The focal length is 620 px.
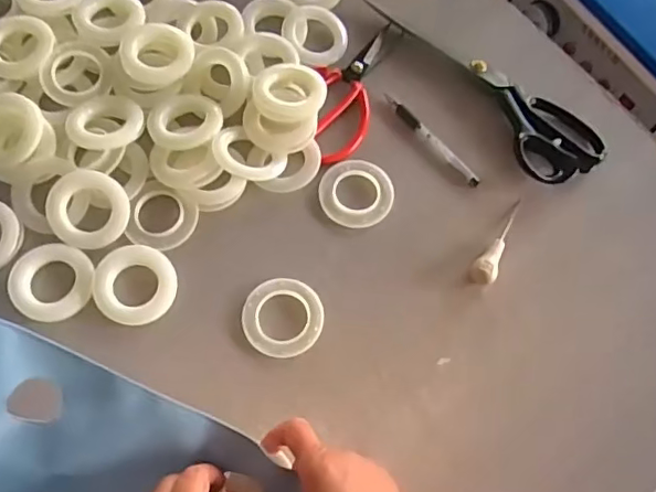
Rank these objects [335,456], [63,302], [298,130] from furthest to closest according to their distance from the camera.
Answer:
[298,130] > [63,302] > [335,456]

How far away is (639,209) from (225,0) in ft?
1.562

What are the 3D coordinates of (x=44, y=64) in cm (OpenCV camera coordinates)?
(-27.7, -17.8, 60.3)

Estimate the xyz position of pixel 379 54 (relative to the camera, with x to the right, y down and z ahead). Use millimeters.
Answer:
(54, -202, 650)

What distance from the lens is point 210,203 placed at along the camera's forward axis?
57.4 centimetres

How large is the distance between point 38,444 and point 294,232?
0.272 metres

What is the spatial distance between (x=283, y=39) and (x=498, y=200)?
0.273 metres

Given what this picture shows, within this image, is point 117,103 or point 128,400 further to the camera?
point 117,103

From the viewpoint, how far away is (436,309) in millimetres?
556

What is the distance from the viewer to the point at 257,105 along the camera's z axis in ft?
1.938

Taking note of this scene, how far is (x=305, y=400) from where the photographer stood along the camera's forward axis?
527 mm

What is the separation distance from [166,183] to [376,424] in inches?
11.41

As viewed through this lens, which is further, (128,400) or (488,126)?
(488,126)

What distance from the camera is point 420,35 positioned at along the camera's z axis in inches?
26.00

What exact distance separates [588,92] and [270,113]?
0.337 metres

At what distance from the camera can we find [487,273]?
545mm

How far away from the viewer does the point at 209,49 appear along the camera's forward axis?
0.609 m

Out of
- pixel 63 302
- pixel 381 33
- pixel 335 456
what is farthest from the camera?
pixel 381 33

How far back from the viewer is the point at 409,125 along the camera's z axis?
2.038ft

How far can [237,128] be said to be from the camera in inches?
23.26

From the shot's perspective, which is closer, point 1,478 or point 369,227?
point 1,478

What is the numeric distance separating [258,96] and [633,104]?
2.054ft

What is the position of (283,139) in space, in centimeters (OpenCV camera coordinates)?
(-4.3, -10.2, 58.9)
